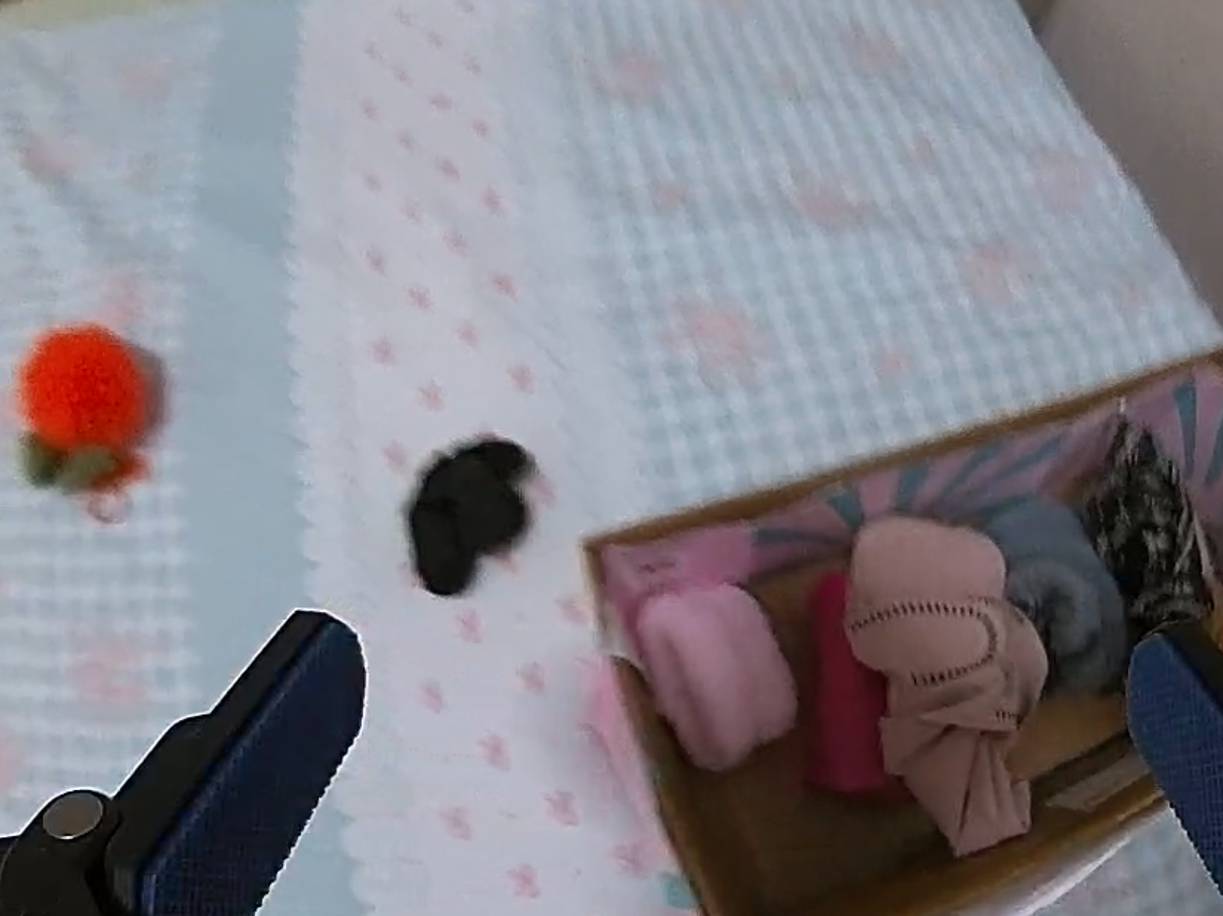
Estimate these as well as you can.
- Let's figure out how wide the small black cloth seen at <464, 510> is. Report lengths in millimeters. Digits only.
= 50
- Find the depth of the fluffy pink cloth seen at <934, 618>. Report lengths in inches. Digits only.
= 13.4
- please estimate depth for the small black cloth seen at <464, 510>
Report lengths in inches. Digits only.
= 14.9
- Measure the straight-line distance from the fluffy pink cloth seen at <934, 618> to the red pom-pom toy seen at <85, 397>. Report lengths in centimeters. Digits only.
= 40.9
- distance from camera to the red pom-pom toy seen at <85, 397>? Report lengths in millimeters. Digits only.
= 363
